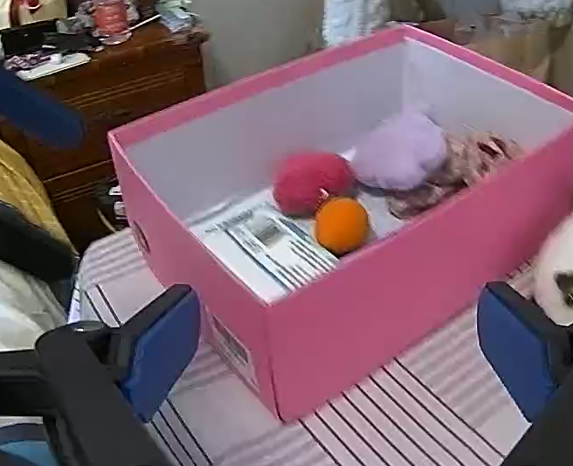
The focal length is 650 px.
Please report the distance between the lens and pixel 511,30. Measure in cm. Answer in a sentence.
In this image, the depth of pixel 511,30 is roughly 119.5 centimetres.
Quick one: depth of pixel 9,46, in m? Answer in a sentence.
The z-distance from the camera to pixel 9,46 is 1.107 metres.
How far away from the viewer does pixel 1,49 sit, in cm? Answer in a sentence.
Pixel 1,49 sits 111.3 centimetres from the camera.
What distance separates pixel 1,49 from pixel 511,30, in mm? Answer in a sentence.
Measured point to point, pixel 1,49 and pixel 511,30 are 997 millimetres apart.
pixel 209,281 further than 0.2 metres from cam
Yes.
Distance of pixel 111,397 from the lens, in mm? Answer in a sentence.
Pixel 111,397 lies at roughly 82 millimetres from the camera.
